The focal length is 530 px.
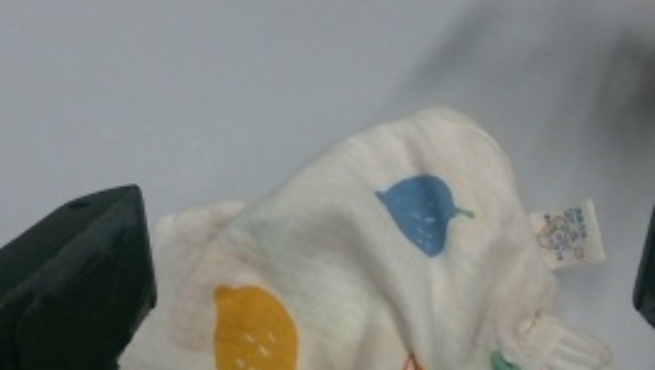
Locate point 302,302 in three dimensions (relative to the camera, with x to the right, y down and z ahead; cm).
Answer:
(-0.7, 3.3, 14.5)

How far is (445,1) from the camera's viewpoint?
1.030 ft

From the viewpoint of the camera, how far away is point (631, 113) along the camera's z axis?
0.254 m

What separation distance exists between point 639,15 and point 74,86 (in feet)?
1.035

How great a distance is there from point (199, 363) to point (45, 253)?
7.8 centimetres

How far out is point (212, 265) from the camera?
15.0 centimetres

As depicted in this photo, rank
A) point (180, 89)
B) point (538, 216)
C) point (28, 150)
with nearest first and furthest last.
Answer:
point (538, 216)
point (28, 150)
point (180, 89)

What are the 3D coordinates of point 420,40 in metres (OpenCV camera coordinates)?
(0.049, -0.076, 0.283)

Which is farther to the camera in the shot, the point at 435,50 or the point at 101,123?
the point at 435,50

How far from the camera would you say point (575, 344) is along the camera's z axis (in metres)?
0.139

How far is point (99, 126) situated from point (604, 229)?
0.677 ft

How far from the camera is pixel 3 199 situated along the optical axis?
0.634 feet

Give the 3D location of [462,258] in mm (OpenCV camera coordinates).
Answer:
(39, 21, 150)

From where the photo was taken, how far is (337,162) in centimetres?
16.2

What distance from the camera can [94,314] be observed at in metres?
0.076

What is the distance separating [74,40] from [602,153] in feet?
0.817

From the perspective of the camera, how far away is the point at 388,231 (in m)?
0.148

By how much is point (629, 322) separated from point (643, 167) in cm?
8.5

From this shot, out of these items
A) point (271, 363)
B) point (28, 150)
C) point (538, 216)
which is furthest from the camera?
point (28, 150)

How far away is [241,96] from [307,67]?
0.126ft

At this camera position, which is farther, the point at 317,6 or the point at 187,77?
the point at 317,6

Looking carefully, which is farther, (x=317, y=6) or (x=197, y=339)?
(x=317, y=6)

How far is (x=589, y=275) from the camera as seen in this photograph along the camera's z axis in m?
0.187
